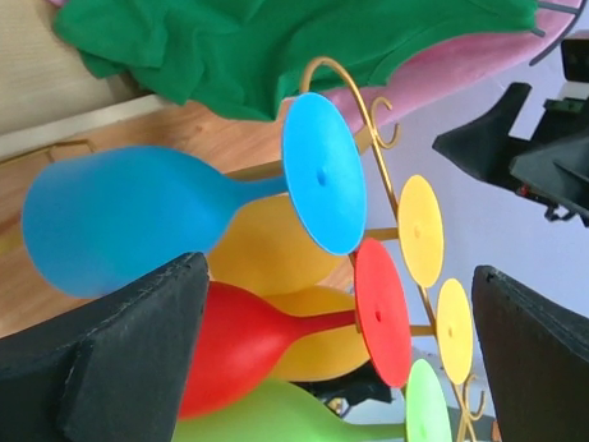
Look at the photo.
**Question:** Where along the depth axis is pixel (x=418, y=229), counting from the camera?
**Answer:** 33.4 cm

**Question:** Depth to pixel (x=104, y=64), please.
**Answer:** 52.2 cm

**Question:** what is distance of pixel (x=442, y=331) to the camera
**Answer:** 33.7 cm

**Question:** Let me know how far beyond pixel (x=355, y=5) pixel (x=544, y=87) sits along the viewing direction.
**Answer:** 18.3 cm

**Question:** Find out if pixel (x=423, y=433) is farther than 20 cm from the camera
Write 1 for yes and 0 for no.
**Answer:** 1

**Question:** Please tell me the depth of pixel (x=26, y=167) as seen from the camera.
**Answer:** 46.8 cm

